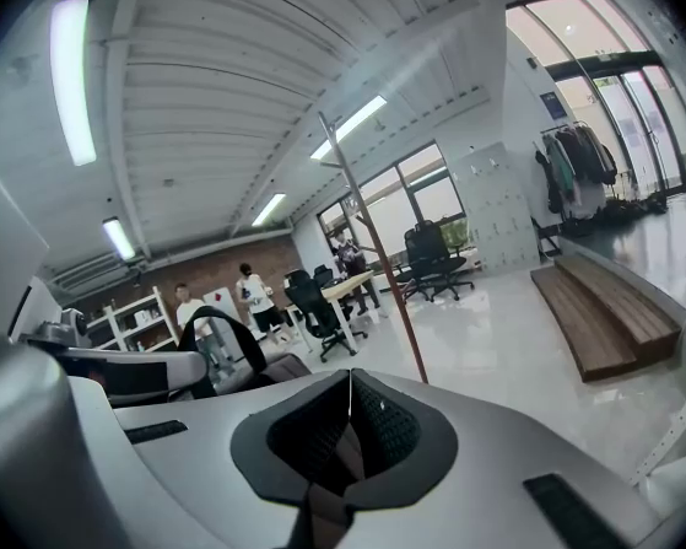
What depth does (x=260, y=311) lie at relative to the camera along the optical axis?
2.94 metres

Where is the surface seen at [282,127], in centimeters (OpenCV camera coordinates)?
(-75.6, -183.7, 191.9)

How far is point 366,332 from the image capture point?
2501 millimetres

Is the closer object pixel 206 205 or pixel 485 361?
pixel 485 361

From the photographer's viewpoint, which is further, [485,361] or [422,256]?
[422,256]

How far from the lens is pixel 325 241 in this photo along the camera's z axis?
5064 mm

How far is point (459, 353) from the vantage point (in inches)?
51.15

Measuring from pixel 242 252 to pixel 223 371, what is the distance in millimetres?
2984

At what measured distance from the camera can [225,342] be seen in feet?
11.00

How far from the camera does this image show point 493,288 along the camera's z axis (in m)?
2.02

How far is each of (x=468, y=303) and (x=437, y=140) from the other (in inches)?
111.33

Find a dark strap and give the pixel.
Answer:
[307,516]

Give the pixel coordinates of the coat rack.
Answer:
(379, 257)

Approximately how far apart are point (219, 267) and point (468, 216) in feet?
17.07

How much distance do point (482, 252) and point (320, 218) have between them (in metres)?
4.07

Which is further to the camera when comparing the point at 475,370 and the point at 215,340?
the point at 215,340

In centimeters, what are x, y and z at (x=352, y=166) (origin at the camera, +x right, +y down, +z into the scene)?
(19.8, -231.5, 365.4)

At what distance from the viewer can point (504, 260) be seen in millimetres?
2196

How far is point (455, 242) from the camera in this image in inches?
126.08
